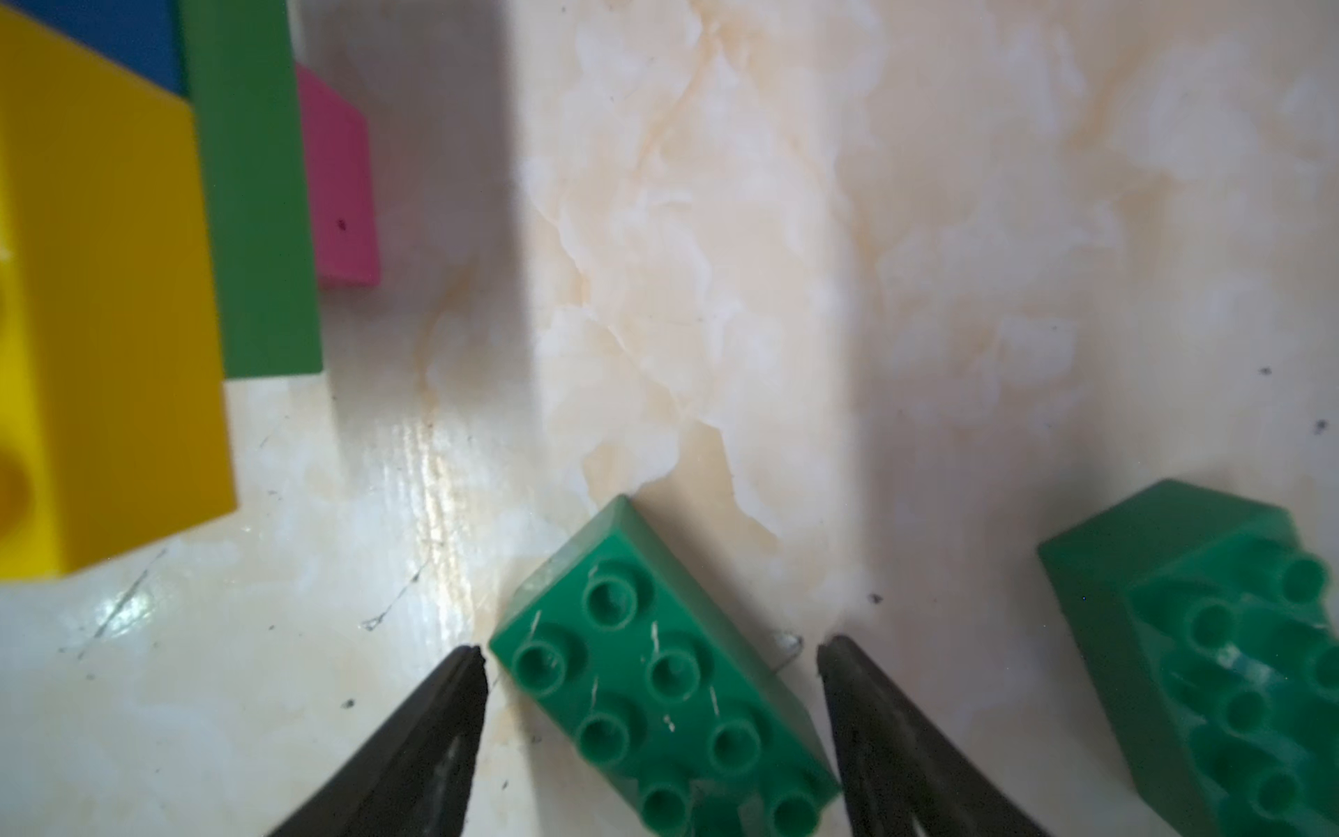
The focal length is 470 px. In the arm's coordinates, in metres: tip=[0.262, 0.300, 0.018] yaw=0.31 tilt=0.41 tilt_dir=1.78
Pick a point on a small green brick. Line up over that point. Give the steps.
Small green brick: at (616, 643)
Going straight down, the gripper lands at: (659, 675)
Gap right in the image ≈ -0.007 m
Gap up in the image ≈ 0.013 m
Image right, in the arm's axes = (cos(yaw), sin(yaw)) = (cos(0.31), sin(0.31)) = (0.952, 0.305)
Image up, in the arm's axes = (-sin(yaw), cos(yaw)) = (-0.305, 0.952)
Move = gap right × image right + gap up × image up = -0.007 × (0.952, 0.305) + 0.013 × (-0.305, 0.952) = (-0.011, 0.010) m
Target = tip + move = (0.262, 0.300) + (-0.011, 0.010) = (0.251, 0.310) m
Distance to move = √((-0.011)² + 0.010²) = 0.015 m
Lined up already (within 0.02 m)? 0.015 < 0.02, so yes
